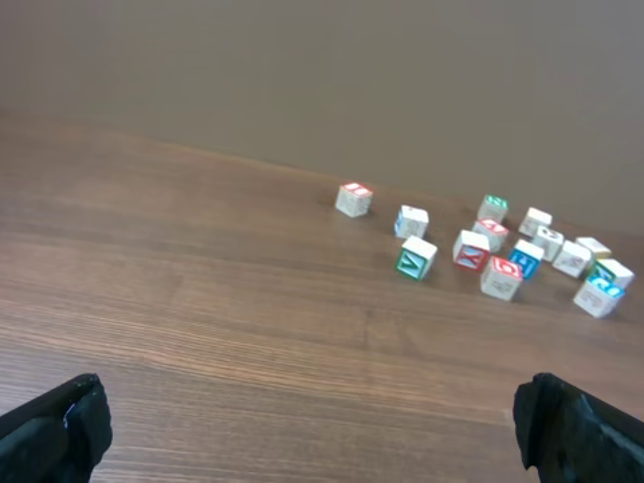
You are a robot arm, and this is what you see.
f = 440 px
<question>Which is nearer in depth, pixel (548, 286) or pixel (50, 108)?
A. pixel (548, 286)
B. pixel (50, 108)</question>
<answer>A</answer>
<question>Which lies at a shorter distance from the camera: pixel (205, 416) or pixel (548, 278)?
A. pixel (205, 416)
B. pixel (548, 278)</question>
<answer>A</answer>
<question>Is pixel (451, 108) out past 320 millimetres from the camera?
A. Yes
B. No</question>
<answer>A</answer>
